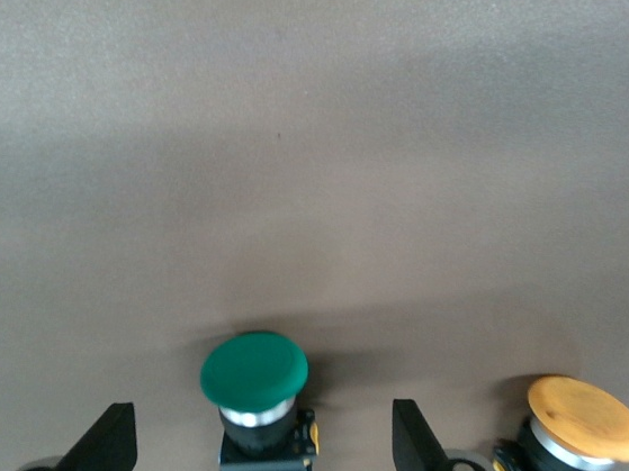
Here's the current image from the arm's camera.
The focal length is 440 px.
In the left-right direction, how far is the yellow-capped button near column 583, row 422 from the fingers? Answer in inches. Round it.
Right 5 in
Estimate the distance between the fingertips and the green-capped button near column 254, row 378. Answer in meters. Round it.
Approximately 0.02 m
